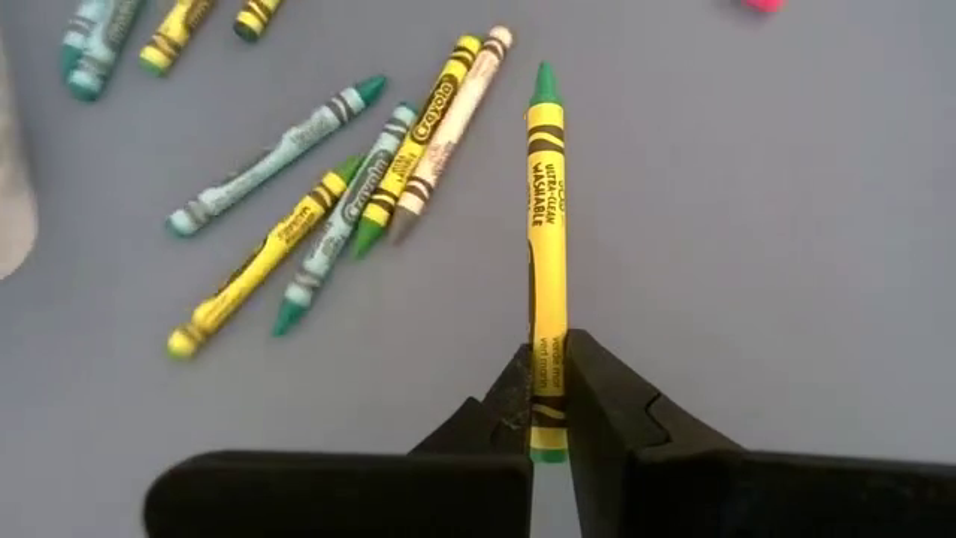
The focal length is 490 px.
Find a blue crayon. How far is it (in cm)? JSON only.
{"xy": [336, 229], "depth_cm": 16.6}
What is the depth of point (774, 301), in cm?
16.5
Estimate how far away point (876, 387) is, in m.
0.160
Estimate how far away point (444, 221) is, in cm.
16.9
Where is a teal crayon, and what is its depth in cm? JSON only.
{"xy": [353, 99], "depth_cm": 17.4}
